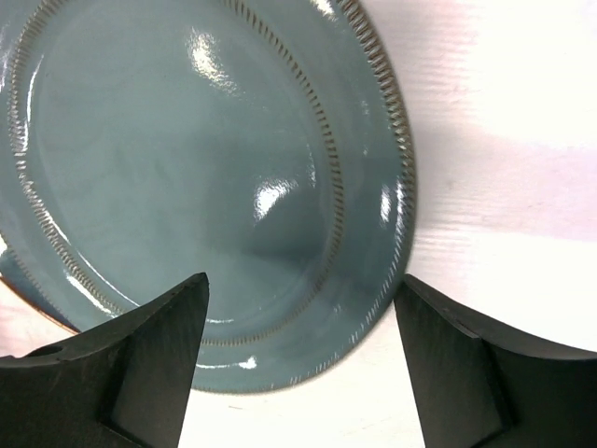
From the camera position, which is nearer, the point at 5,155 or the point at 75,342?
the point at 75,342

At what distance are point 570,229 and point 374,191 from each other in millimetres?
97

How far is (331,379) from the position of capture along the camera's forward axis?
0.230 m

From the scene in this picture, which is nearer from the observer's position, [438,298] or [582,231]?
[438,298]

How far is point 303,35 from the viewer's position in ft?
0.444

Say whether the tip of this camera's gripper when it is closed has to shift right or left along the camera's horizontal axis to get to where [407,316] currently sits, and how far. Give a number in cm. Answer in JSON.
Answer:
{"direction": "right", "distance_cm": 3.9}

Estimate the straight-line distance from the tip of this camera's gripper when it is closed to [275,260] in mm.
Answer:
33

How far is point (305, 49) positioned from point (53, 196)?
153 millimetres

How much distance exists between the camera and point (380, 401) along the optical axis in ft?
0.754

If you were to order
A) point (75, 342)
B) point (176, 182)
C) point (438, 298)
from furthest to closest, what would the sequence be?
1. point (176, 182)
2. point (438, 298)
3. point (75, 342)

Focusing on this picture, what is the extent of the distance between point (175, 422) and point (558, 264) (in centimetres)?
17.8

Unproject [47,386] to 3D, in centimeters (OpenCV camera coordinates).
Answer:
(-4.0, 2.5, 5.7)

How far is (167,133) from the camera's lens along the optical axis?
0.169 m

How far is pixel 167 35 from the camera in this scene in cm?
14.9

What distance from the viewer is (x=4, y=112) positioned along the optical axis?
0.177 metres

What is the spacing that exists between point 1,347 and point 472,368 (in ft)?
1.112

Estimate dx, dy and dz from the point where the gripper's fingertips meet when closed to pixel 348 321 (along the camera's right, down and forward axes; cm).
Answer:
(2.2, 1.9, 1.5)

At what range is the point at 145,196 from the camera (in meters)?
0.184

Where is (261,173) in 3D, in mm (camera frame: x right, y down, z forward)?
(-19, -24, 166)

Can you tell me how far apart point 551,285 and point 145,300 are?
212mm

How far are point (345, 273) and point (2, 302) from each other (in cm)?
25.3

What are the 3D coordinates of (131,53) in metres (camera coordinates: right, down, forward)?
(-0.074, -0.074, 0.156)

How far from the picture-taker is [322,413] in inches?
9.56

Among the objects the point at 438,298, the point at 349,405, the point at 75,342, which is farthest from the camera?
the point at 349,405

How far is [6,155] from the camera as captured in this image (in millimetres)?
186

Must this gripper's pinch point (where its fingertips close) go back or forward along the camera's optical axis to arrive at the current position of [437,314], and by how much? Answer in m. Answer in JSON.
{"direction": "back", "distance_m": 0.048}

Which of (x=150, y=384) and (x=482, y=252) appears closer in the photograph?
(x=150, y=384)
